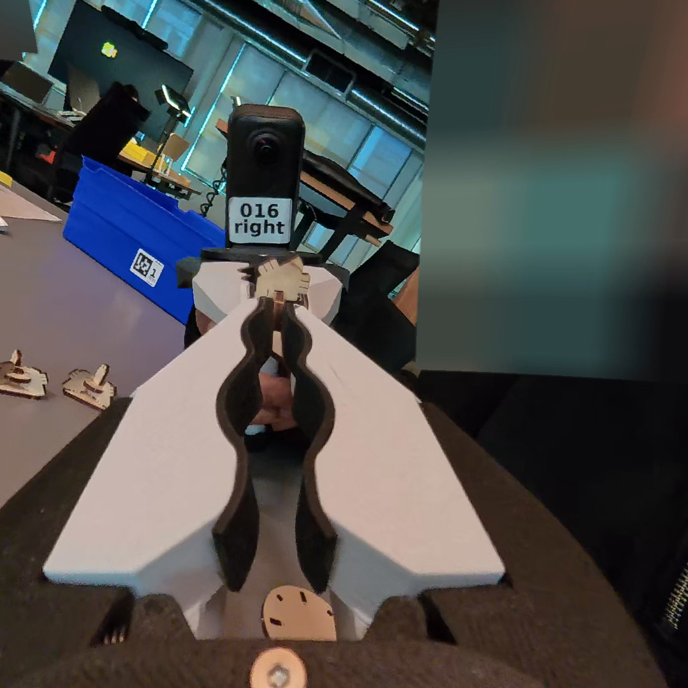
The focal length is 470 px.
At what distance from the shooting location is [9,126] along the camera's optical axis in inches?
84.02

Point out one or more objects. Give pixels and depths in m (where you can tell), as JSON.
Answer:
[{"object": "blue bin", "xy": [131, 220], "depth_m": 0.533}, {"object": "thin wooden peg", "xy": [277, 342]}]

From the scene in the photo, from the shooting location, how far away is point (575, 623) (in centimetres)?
6.2

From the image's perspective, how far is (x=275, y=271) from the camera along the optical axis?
146 mm

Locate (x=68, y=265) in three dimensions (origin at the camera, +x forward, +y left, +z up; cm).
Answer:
(48.1, 30.5, 8.5)

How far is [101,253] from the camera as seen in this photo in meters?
0.55

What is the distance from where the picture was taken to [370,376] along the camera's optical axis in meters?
0.10

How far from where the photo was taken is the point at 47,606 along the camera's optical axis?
55 mm

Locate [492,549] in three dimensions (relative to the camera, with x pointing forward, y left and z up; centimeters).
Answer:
(7.0, -2.0, -3.0)

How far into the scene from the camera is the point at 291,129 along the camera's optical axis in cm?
27.1

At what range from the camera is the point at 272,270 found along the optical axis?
14.6 centimetres

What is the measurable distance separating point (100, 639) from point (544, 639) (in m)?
0.05
